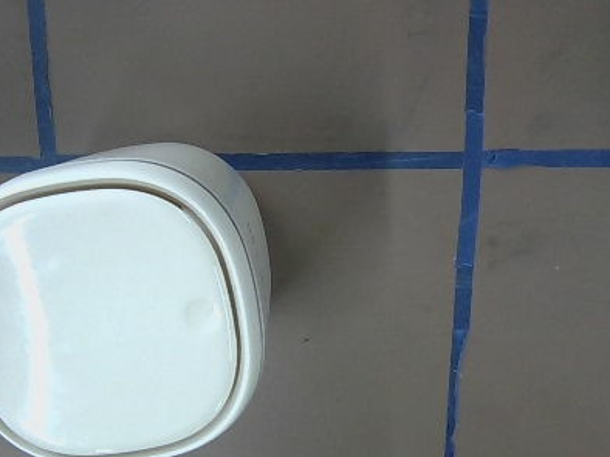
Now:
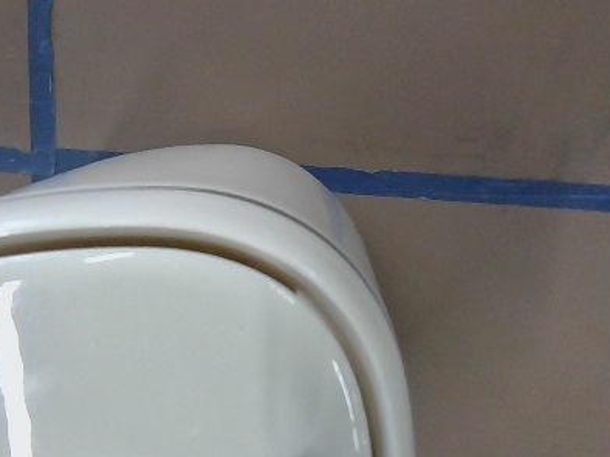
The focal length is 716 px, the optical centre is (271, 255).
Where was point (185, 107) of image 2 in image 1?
[138, 122]
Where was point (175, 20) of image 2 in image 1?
[127, 66]
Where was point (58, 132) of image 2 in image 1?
[57, 143]
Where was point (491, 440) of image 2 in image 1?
[365, 332]
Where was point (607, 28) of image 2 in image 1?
[402, 51]
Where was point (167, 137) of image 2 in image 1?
[129, 142]
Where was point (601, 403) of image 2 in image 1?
[434, 299]
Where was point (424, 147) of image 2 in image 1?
[295, 136]
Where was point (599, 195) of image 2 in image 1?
[412, 159]
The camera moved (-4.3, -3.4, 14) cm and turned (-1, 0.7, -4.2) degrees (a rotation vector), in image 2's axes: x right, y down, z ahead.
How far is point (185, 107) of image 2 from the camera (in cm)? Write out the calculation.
Same point in image 1: (138, 122)
Lens distortion: small
Without the rotation = (138, 122) rotated by (1, -0.7, 4.2) degrees = (139, 99)
Parallax in x = 139 - 185 = -46 px
Pixels from centre = 139 - 271 = -132 px
Depth = (focal length * move right - pixels from centre * move ahead) / parallax = (716 * (-4.3) - (-132) * 14) / (-46) = (-3078.8 - (-1848)) / (-46) = -1230.8 / (-46) = 26.8 cm
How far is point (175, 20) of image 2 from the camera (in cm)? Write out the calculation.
Same point in image 1: (127, 66)
Lens distortion: small
Without the rotation = (127, 66) rotated by (1, -0.7, 4.2) degrees = (132, 42)
Parallax in x = 132 - 175 = -43 px
Pixels from centre = 132 - 271 = -139 px
Depth = (focal length * move right - pixels from centre * move ahead) / parallax = (716 * (-4.3) - (-139) * 14) / (-43) = (-3078.8 - (-1946)) / (-43) = -1132.8 / (-43) = 26.3 cm
